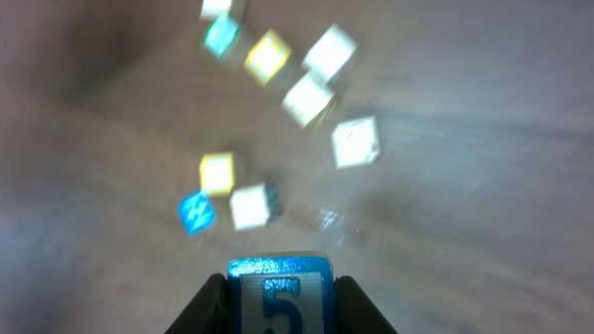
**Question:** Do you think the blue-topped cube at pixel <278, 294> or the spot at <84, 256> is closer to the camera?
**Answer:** The blue-topped cube at pixel <278, 294>.

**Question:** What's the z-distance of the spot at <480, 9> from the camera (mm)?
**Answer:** 269 mm.

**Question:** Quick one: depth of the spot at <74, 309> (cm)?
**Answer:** 37.5 cm.

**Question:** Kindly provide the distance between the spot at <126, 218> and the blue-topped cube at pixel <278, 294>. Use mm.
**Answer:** 332 mm.

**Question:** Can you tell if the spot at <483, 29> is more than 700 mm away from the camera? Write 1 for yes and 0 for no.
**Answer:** 0

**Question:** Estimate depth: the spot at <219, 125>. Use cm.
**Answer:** 33.0 cm.

